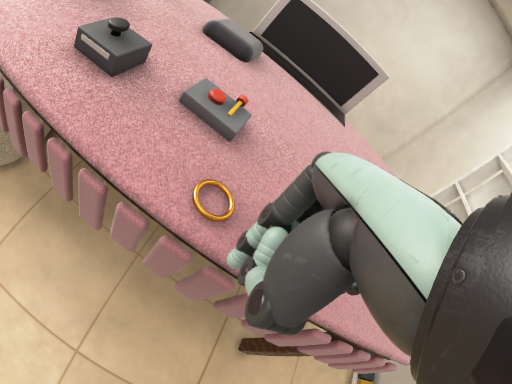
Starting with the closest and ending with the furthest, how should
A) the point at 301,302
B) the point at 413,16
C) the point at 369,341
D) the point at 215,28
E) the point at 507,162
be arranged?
the point at 301,302
the point at 369,341
the point at 215,28
the point at 507,162
the point at 413,16

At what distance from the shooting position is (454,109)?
2.52 metres

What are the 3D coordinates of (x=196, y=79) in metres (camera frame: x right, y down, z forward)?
(-0.133, -0.252, 0.504)

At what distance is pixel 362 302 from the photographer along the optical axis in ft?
1.54

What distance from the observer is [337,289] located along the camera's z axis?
75 mm

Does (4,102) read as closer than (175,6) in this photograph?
Yes

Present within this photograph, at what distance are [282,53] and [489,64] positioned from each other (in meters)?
3.32

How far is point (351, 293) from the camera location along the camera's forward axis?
4.84 inches

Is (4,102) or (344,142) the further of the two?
(344,142)

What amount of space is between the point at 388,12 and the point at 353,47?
7.844ft

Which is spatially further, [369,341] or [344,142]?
[344,142]

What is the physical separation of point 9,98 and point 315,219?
48.6cm

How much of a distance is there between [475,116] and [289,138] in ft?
10.21

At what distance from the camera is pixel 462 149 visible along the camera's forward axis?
208.8 centimetres

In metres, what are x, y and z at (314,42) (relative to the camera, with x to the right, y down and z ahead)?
(0.232, -0.594, 0.840)

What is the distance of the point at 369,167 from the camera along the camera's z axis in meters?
0.09

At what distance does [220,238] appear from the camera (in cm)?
35.0

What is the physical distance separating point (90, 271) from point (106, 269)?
0.230 ft

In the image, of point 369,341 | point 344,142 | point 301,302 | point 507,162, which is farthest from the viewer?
point 507,162

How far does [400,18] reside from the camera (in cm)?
210.4

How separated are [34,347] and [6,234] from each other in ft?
1.48

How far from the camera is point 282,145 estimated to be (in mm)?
571

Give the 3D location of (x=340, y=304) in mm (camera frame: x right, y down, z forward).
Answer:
(164, 219, 428)
